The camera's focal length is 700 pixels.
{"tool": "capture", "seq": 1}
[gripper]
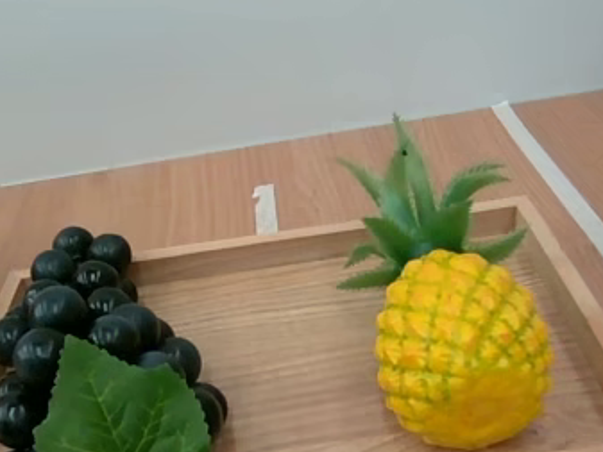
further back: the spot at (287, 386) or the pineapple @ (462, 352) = The spot at (287, 386).
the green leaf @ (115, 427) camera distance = 21 centimeters.
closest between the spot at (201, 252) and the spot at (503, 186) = The spot at (201, 252).
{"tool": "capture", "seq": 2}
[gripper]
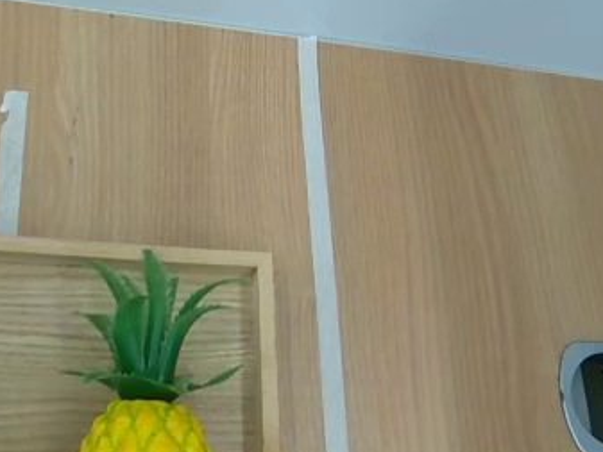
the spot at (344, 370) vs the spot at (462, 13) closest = The spot at (344, 370).
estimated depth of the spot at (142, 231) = 36 centimeters.
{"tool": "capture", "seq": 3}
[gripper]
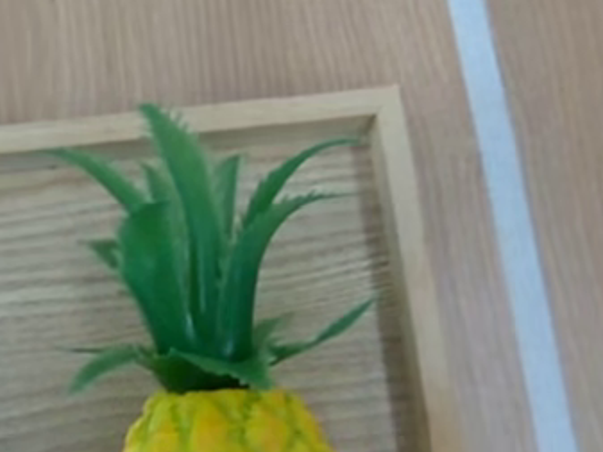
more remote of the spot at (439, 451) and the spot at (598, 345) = The spot at (598, 345).
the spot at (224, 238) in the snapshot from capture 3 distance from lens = 16 centimeters.
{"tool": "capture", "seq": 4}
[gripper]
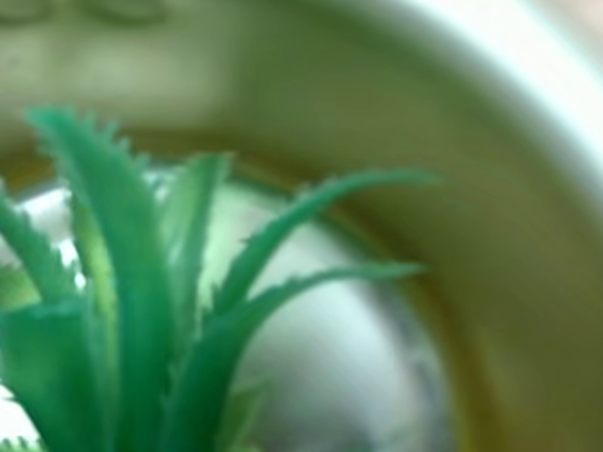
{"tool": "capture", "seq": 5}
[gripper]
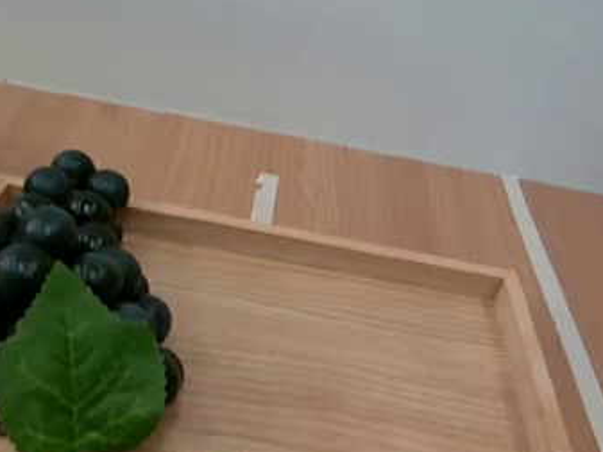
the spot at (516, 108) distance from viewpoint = 47 centimeters.
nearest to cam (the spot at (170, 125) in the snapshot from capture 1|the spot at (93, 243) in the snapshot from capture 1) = The spot at (93, 243) in the snapshot from capture 1.
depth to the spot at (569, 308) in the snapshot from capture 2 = 42 centimeters.
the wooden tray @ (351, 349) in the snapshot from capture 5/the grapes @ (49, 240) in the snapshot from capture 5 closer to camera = The grapes.
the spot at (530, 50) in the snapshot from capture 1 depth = 47 centimeters.
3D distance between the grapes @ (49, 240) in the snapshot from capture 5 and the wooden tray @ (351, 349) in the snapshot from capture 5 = 14 centimeters.
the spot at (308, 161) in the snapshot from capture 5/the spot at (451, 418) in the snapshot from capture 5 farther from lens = The spot at (308, 161) in the snapshot from capture 5.
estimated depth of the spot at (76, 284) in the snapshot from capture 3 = 20 centimeters.
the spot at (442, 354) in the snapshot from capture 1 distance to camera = 21 centimeters.
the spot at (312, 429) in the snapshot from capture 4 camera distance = 15 centimeters.
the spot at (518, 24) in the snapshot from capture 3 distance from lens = 24 centimeters.
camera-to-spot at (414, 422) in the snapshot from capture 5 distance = 27 centimeters.
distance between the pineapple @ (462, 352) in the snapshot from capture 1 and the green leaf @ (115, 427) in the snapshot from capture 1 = 11 centimeters.
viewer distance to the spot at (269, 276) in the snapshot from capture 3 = 20 centimeters.
